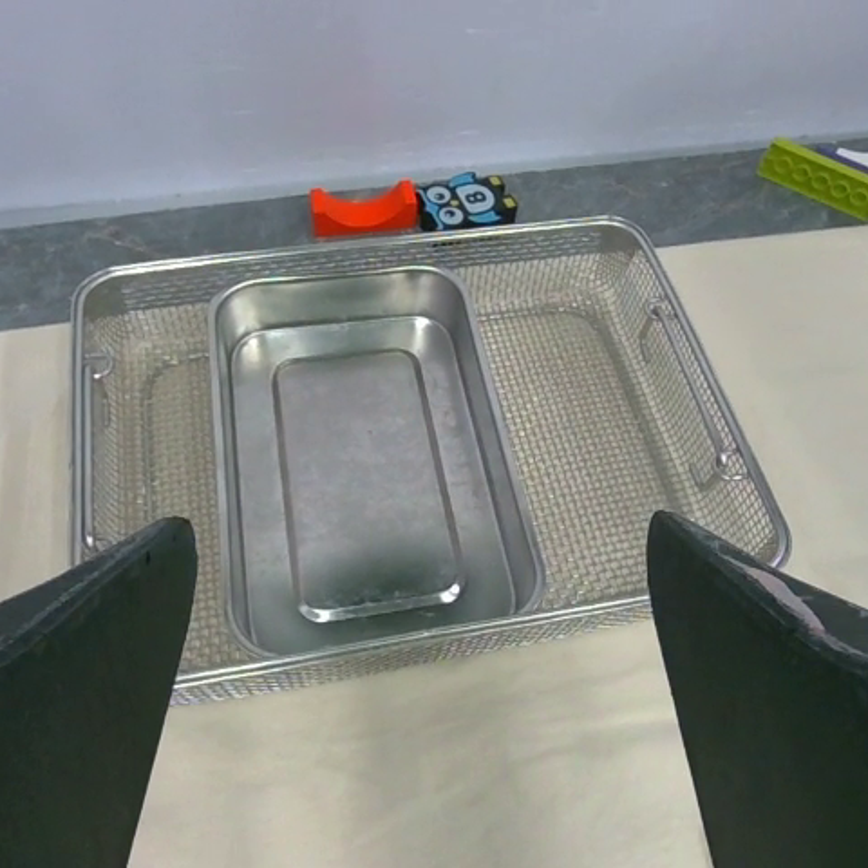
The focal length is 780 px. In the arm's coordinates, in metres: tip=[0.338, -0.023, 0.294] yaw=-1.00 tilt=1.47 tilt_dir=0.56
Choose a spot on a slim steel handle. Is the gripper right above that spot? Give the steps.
Slim steel handle: pixel (657, 311)
Going straight down, the gripper lands at: (400, 790)
Gap right in the picture ≈ 0.154 m
Gap up in the picture ≈ 0.261 m
Picture right, in the arm's axes = (cos(yaw), sin(yaw)) = (cos(-1.00), sin(-1.00)) = (0.540, -0.841)
Picture up, in the arm's axes = (-sin(yaw), cos(yaw)) = (0.841, 0.540)
Move = gap right * picture right + gap up * picture up = 0.154 * (0.540, -0.841) + 0.261 * (0.841, 0.540) = (0.303, 0.011) m
Goal = tip + move = (0.338, -0.023) + (0.303, 0.011) = (0.641, -0.012) m
Length of the move = sqrt(0.303^2 + 0.011^2) = 0.303 m
Lined up (within 0.02 m)? 0.303 >= 0.02, so no
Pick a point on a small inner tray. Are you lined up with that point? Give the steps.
Small inner tray: pixel (369, 496)
Going straight down, the gripper lands at: (400, 790)
Gap right in the picture ≈ -0.019 m
Gap up in the picture ≈ 0.155 m
Picture right, in the arm's axes = (cos(yaw), sin(yaw)) = (cos(-1.00), sin(-1.00)) = (0.540, -0.841)
Picture up, in the arm's axes = (-sin(yaw), cos(yaw)) = (0.841, 0.540)
Move = gap right * picture right + gap up * picture up = -0.019 * (0.540, -0.841) + 0.155 * (0.841, 0.540) = (0.120, 0.100) m
Goal = tip + move = (0.338, -0.023) + (0.120, 0.100) = (0.458, 0.077) m
Length of the move = sqrt(0.120^2 + 0.100^2) = 0.156 m
Lined up (within 0.02 m)? 0.156 >= 0.02, so no
